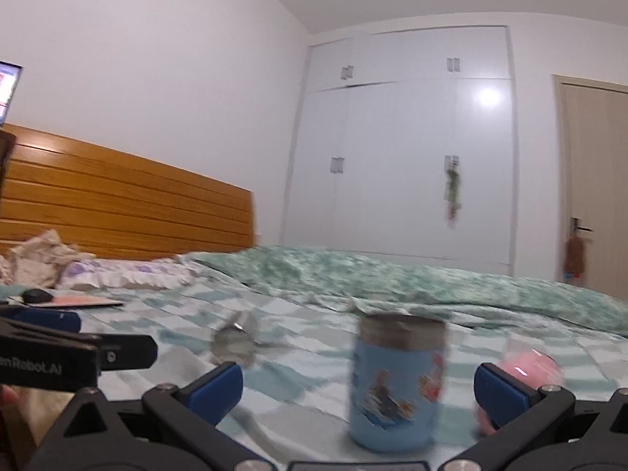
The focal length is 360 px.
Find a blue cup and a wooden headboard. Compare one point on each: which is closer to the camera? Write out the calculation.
Blue cup: pixel (400, 353), depth ≈ 26.7 cm
Wooden headboard: pixel (110, 202), depth ≈ 128.6 cm
Depths: 26.7 < 128.6
Closer to the camera: blue cup
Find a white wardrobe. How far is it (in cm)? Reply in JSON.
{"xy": [391, 105], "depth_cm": 240.2}
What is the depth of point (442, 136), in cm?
226.4
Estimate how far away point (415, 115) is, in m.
2.335
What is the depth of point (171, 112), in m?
1.608
